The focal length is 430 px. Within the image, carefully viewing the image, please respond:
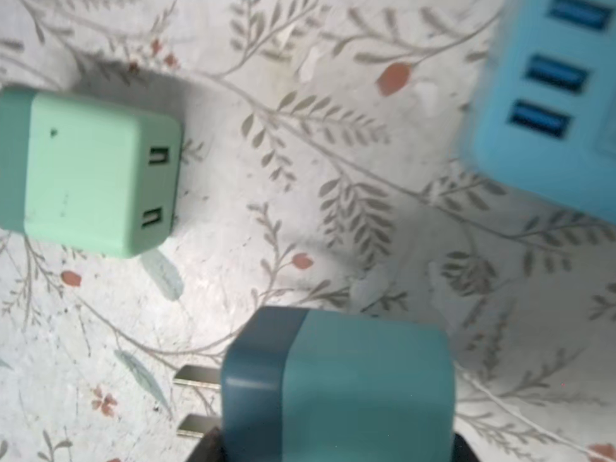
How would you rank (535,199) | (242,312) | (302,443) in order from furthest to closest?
(242,312)
(535,199)
(302,443)

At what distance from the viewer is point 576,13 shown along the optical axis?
0.282 feet

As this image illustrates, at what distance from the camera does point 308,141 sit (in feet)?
0.436

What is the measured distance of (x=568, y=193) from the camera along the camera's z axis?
0.091m

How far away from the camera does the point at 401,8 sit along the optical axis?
12.0cm

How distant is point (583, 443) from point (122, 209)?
0.153 metres

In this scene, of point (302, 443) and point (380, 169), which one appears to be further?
point (380, 169)

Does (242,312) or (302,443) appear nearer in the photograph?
(302,443)

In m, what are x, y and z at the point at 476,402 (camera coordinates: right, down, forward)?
(0.054, 0.051, 0.134)

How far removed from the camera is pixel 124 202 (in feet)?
0.411

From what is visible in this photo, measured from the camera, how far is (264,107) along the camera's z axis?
5.28 inches

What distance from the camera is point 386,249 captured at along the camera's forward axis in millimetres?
133

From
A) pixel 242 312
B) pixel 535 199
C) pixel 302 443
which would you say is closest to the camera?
pixel 302 443

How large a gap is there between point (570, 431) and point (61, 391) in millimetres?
179

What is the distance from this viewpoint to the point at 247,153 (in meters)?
0.138

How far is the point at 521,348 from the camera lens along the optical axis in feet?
0.421

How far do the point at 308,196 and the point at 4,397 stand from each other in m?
0.144

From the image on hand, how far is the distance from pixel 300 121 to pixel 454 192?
0.169 ft

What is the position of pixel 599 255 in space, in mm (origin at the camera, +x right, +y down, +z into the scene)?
(85, 6, 118)

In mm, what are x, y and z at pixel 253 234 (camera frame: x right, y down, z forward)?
(-18, 1, 142)

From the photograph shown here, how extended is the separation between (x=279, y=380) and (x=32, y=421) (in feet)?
0.473
